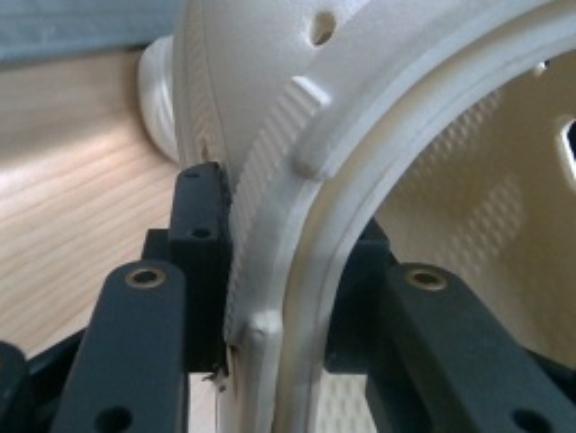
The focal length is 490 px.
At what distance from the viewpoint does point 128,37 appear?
0.35m

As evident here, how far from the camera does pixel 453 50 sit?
71 millimetres

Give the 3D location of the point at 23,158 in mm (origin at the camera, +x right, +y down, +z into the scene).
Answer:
(-150, -33, 258)

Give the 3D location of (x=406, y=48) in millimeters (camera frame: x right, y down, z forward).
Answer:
(16, -23, 69)

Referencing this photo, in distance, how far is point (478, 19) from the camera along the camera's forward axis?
69 millimetres

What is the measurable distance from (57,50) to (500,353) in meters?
0.31

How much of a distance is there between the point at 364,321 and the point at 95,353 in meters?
0.05

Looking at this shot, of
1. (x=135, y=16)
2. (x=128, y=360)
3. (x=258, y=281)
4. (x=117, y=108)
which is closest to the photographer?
(x=128, y=360)

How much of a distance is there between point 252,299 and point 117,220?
0.25m

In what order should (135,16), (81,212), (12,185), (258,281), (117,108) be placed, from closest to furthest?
(258,281), (12,185), (81,212), (117,108), (135,16)

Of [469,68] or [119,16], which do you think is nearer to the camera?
[469,68]

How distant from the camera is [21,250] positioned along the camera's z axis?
0.799ft

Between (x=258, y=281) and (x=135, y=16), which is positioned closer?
(x=258, y=281)

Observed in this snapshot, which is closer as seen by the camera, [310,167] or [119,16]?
[310,167]

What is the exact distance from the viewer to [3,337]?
0.22m

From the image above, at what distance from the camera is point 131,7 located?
363mm

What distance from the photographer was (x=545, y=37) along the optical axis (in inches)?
2.99

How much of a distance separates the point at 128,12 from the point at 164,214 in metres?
0.16

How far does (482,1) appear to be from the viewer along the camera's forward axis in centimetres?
6.8

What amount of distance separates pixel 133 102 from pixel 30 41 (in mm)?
82

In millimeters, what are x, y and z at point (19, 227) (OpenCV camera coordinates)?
(-145, 6, 245)

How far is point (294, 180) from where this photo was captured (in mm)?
74

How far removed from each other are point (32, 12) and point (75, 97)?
58 mm
